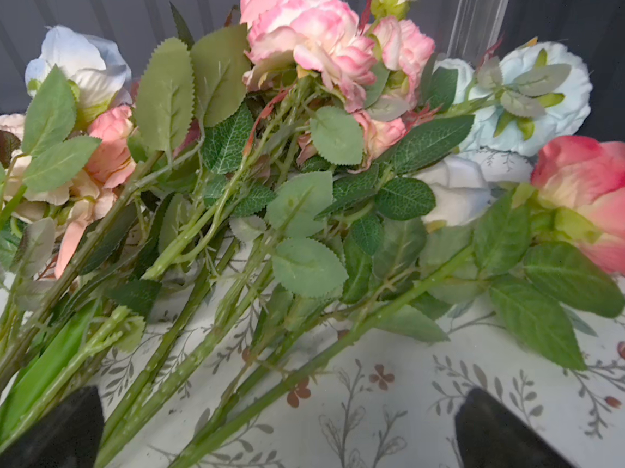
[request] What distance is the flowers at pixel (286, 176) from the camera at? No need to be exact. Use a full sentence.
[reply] Seen from the camera, the flowers at pixel (286, 176) lie at a depth of 23 centimetres.
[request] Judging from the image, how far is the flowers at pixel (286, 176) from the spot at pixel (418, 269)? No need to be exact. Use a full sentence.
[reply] The flowers at pixel (286, 176) and the spot at pixel (418, 269) sit about 9 centimetres from each other.
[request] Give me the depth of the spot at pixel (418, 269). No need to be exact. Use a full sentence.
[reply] The spot at pixel (418, 269) is at a depth of 20 centimetres.
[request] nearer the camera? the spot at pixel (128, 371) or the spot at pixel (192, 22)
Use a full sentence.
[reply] Between the spot at pixel (128, 371) and the spot at pixel (192, 22), the one more in the foreground is the spot at pixel (128, 371).
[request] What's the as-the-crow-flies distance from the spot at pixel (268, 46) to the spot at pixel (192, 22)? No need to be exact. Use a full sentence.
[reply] The direct distance between the spot at pixel (268, 46) and the spot at pixel (192, 22) works out to 27 centimetres.
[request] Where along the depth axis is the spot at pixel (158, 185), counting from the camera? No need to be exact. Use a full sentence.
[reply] Looking through the camera, the spot at pixel (158, 185) is about 22 centimetres away.
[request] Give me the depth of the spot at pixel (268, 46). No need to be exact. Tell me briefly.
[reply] The spot at pixel (268, 46) sits 19 centimetres from the camera.
